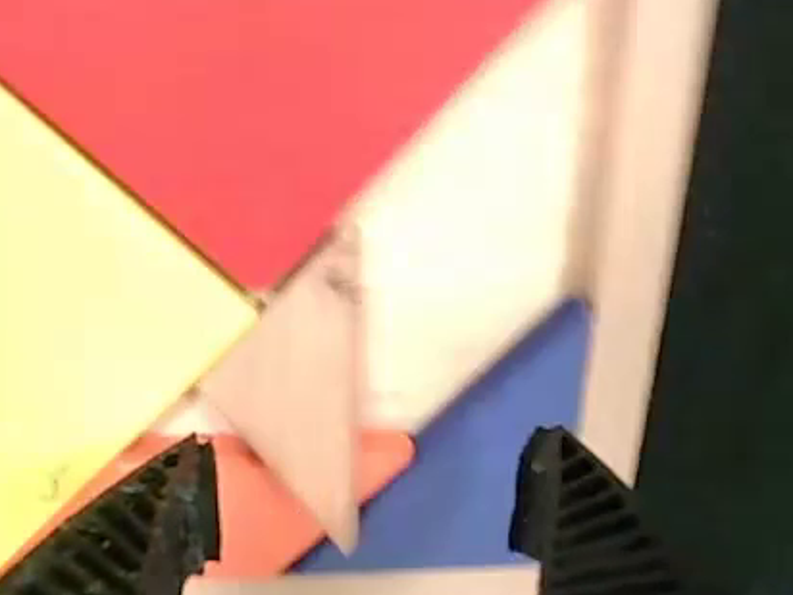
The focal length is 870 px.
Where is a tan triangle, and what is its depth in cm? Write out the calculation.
Position in the image: (285, 388)
Edge pixels: (199, 388), (358, 392)
Span in pixels = √((358 - 199)² + (392 - 388)²) = 159 px
Actual span ≈ 2.6 cm
Distance = focal length × actual span / span in pixels = 870 × 2.6 / 159 = 14.2 cm
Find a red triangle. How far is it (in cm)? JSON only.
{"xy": [243, 66], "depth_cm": 11.8}
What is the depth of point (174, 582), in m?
0.111
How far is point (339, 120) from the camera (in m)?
0.122
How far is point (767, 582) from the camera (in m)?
0.174
